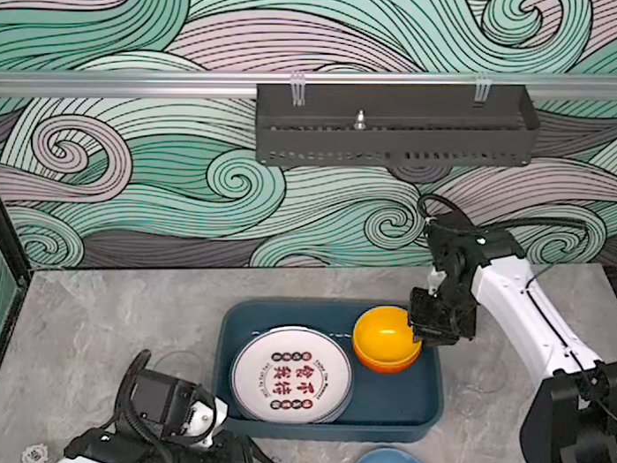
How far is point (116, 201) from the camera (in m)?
1.172
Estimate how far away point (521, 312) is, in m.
0.726
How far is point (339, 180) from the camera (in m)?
1.131
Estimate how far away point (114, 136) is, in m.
1.080
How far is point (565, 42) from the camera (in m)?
0.953
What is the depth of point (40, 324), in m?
1.166
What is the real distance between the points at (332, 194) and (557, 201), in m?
0.416
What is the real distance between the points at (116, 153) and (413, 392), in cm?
64.6
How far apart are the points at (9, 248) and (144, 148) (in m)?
0.358
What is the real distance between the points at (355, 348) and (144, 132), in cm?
50.4
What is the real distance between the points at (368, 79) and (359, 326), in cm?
39.0
